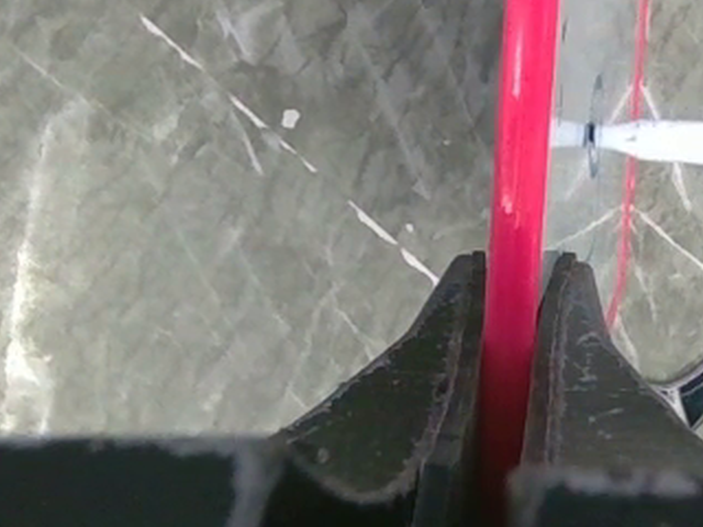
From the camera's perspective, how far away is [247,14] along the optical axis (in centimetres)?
35.0

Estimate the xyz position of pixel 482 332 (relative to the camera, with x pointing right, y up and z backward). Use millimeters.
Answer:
(15, -8, -111)

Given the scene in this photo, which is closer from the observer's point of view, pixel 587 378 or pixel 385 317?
pixel 587 378

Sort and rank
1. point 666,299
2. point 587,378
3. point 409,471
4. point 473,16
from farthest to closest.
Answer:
point 666,299
point 473,16
point 587,378
point 409,471

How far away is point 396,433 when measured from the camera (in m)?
0.085

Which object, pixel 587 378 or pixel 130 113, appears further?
pixel 130 113

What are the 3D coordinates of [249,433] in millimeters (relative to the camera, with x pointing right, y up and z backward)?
(-34, -60, -362)

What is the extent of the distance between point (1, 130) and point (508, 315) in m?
0.267

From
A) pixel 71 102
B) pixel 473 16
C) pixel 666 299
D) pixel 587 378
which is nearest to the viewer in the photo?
pixel 587 378

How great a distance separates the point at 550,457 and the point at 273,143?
0.288 m

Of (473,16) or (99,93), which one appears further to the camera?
(473,16)

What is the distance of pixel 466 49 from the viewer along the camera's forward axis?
0.368 metres

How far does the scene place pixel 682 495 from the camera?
34 mm

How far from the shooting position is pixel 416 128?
1.202ft

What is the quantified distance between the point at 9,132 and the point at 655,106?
245mm

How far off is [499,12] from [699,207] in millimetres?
124

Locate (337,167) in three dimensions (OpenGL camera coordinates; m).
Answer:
(-0.004, 0.036, -0.362)

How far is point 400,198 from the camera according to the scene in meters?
0.368

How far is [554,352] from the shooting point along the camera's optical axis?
0.103 meters

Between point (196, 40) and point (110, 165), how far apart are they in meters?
0.052

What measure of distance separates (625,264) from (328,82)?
5.61 inches

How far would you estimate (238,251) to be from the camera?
1.169 feet

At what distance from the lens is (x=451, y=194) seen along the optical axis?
0.372 meters
